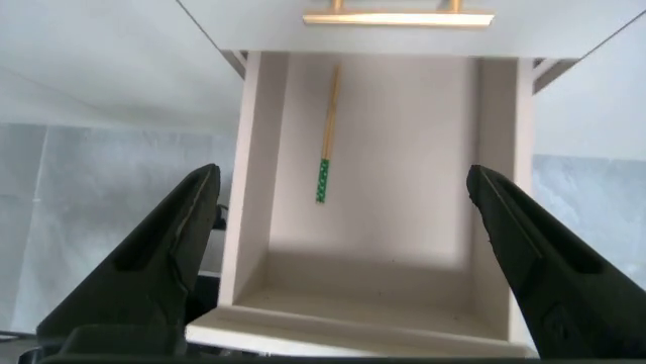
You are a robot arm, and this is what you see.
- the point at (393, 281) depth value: 513 millimeters
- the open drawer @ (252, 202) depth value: 446 millimeters
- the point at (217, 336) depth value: 367 millimeters
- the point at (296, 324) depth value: 390 millimeters
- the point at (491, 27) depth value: 323 millimeters
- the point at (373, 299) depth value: 512 millimeters
